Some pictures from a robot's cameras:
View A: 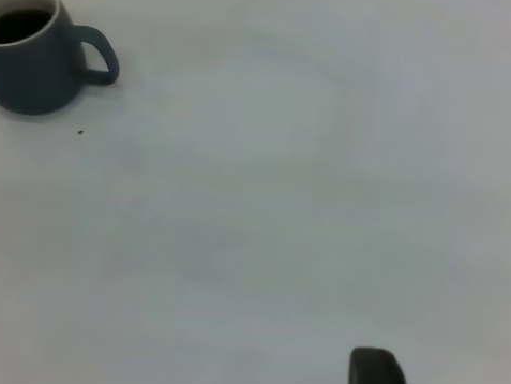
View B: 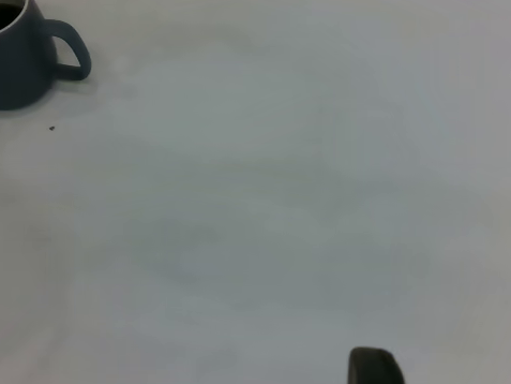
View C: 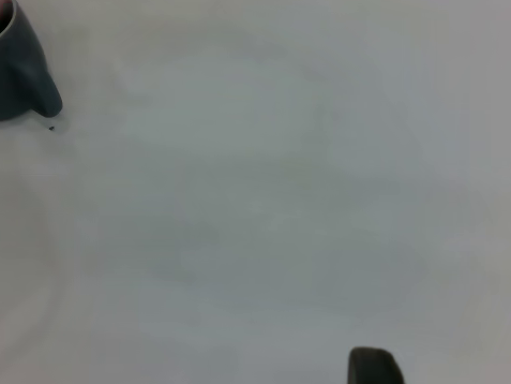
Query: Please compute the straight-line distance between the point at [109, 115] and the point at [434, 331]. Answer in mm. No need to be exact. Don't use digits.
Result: Three hundred thirty-three millimetres
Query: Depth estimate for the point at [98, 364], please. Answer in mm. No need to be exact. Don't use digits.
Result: Four hundred sixty-nine millimetres
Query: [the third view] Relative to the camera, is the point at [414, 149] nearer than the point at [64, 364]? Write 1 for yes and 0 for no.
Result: 0
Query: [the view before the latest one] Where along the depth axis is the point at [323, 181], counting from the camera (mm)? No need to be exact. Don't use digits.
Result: Five hundred sixty-two millimetres
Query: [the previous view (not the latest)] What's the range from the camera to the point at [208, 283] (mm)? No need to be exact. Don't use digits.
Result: Five hundred seven millimetres
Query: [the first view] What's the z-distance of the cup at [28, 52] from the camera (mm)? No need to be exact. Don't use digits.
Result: Five hundred thirty-eight millimetres
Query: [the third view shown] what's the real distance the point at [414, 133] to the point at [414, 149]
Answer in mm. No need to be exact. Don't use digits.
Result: Eighteen millimetres
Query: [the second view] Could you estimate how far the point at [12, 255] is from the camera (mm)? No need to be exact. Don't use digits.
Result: Five hundred twelve millimetres
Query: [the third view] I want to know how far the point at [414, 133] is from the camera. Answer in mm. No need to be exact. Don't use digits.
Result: Five hundred ninety-five millimetres
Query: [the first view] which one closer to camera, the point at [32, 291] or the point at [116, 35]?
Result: The point at [32, 291]
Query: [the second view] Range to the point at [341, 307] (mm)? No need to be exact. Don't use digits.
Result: Five hundred one millimetres
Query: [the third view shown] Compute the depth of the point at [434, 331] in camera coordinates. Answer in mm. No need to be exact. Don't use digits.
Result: Four hundred ninety-five millimetres
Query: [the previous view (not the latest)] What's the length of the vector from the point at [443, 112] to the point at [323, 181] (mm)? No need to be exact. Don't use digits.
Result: One hundred thirty-nine millimetres
